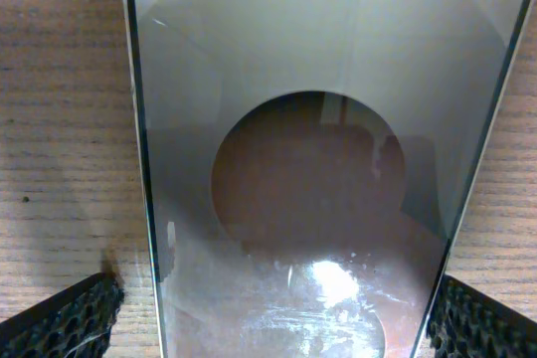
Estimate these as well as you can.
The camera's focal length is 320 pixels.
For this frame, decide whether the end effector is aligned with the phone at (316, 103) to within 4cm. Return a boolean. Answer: False
